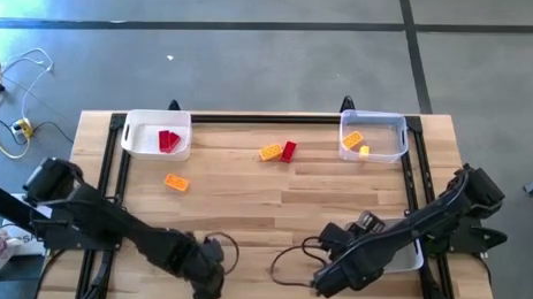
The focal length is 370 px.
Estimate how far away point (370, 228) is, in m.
0.806
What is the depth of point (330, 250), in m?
0.796
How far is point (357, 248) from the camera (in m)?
0.646
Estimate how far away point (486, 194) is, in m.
0.654
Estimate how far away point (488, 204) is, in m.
0.651
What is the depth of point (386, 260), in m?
0.631
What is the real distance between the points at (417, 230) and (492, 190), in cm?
16.1
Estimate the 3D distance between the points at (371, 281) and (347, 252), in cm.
6.4
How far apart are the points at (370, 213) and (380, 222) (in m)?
0.030
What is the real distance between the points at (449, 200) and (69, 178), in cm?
69.0
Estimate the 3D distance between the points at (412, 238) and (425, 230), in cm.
2.5
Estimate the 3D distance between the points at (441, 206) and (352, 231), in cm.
23.0
